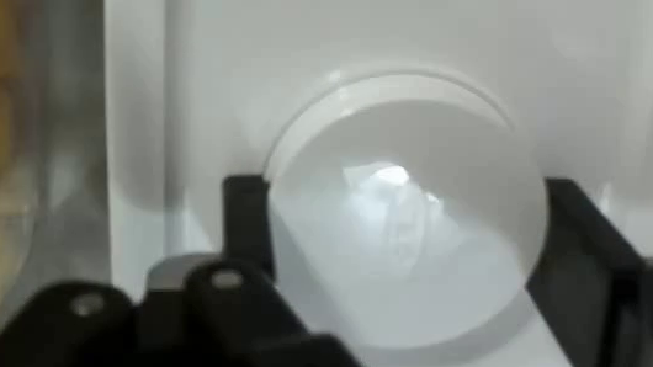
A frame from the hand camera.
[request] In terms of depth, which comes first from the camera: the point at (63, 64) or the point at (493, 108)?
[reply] point at (493, 108)
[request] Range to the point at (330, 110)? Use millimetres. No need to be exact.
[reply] 158
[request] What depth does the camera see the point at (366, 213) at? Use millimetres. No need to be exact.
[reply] 161
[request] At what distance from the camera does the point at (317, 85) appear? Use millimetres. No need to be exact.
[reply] 174
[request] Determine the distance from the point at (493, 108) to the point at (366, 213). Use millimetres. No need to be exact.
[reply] 29
